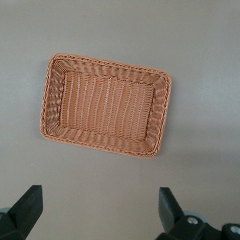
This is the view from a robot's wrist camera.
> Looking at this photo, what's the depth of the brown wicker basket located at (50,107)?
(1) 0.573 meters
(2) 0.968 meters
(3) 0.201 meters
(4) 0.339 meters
1
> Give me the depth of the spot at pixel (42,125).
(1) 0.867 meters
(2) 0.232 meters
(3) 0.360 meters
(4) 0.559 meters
4
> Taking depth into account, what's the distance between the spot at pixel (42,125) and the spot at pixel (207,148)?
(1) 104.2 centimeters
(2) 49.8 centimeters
2
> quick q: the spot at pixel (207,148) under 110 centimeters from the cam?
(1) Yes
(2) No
1
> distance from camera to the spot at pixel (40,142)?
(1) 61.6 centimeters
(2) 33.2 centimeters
1
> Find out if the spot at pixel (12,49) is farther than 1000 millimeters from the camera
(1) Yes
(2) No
2
